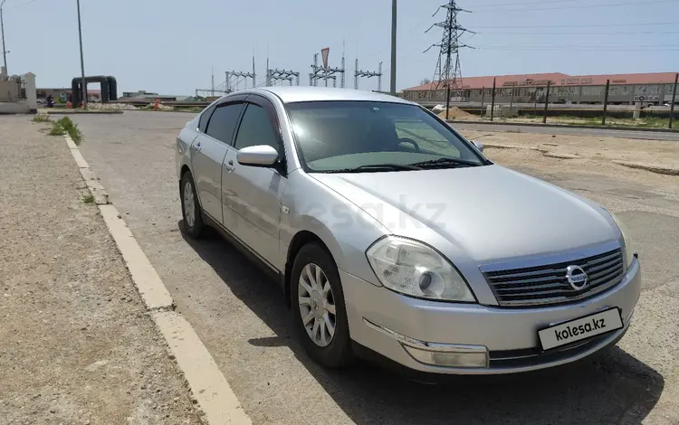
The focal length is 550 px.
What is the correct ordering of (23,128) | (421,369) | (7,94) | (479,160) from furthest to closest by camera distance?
(7,94) > (23,128) > (479,160) > (421,369)

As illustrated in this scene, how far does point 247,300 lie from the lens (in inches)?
168

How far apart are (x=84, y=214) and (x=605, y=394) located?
19.3 ft

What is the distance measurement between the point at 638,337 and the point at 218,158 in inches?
138

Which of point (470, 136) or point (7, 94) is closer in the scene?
point (470, 136)

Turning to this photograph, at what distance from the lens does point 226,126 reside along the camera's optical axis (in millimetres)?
5062

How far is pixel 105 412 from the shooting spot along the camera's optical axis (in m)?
2.71

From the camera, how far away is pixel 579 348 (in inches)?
106

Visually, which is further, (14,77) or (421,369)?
(14,77)

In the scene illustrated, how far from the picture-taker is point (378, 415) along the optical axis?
2.77 m

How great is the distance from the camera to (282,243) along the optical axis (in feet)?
11.6

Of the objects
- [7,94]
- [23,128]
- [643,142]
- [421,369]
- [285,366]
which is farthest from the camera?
[7,94]

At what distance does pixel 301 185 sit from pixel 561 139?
1628cm

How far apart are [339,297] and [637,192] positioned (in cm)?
766

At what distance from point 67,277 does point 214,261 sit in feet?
4.07

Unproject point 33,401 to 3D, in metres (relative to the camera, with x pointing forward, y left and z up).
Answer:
(2.79, 1.55, -0.95)

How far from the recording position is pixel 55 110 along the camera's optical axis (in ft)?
138

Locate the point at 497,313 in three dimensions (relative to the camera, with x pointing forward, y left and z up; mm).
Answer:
(2494, -712, -455)

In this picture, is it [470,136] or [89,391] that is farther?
[470,136]

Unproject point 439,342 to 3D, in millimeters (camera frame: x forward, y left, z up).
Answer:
(2516, -455, -591)

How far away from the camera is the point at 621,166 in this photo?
11.5 meters

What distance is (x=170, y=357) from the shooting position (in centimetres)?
322

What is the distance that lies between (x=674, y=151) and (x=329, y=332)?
14553 mm
